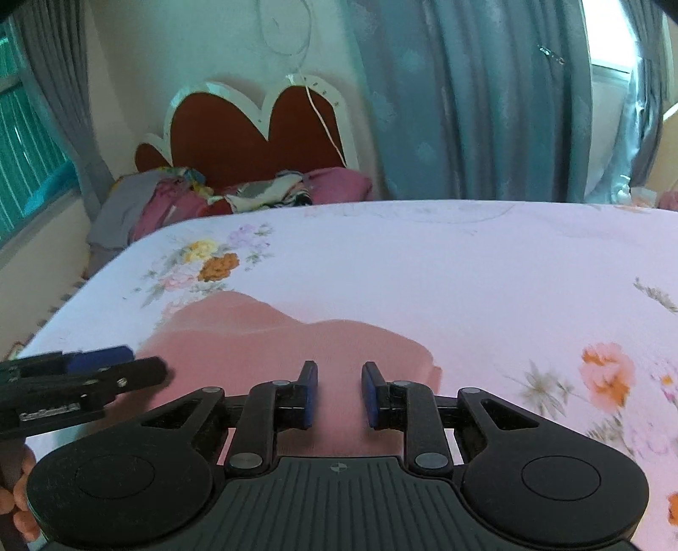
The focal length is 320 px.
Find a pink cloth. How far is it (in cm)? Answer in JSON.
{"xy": [337, 184], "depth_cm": 120.3}
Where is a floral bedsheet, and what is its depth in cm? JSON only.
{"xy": [549, 308], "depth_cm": 22.4}
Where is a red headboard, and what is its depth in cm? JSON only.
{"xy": [217, 132], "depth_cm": 131.7}
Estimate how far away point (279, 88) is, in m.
1.115
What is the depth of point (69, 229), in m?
1.300
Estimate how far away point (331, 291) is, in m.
0.306
